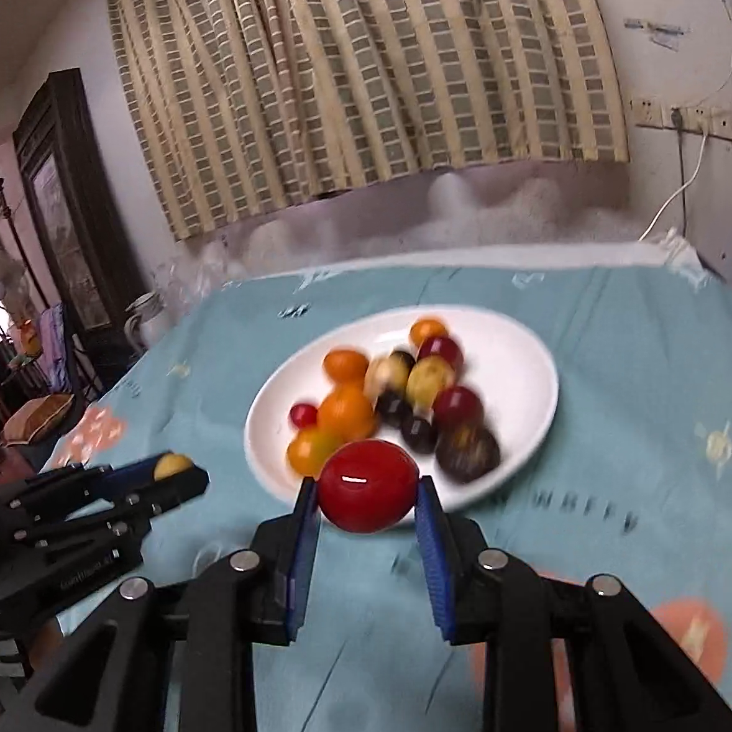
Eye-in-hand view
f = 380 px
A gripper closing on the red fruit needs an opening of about 3cm.
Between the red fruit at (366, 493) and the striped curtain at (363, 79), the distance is 96cm.
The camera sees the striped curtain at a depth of 68cm.
